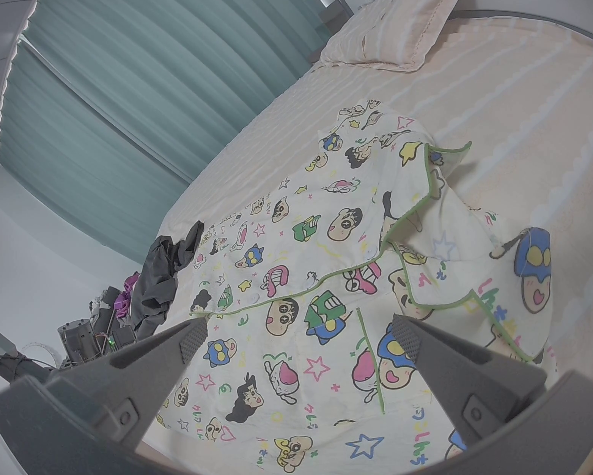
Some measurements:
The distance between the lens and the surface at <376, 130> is 25.1 centimetres.
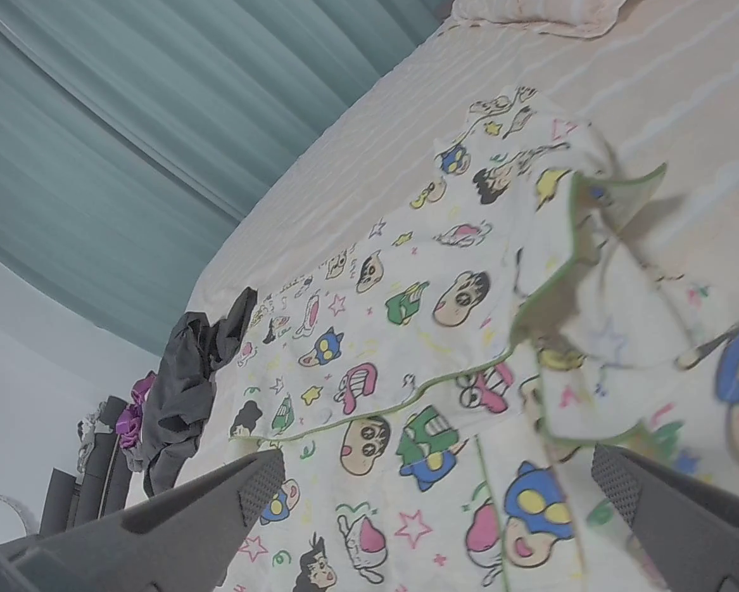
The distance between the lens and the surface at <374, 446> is 23.4 centimetres.
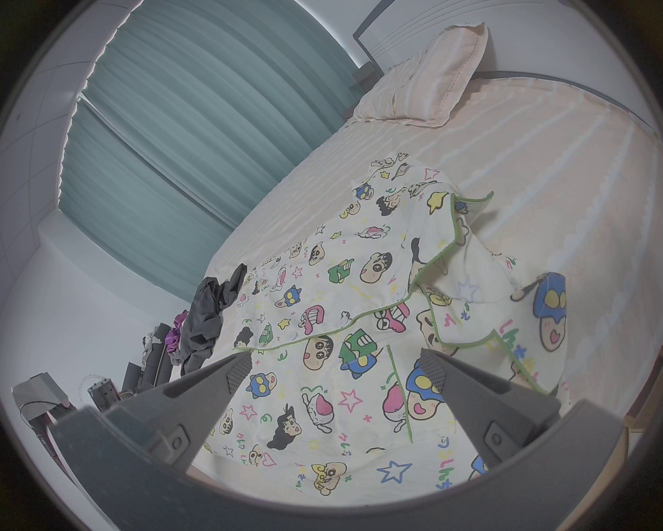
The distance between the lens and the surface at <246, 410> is 21.0 centimetres.
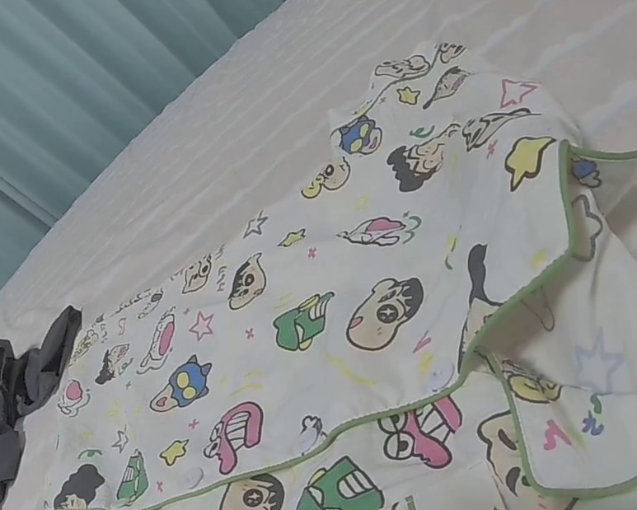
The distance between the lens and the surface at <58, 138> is 142.6 centimetres.
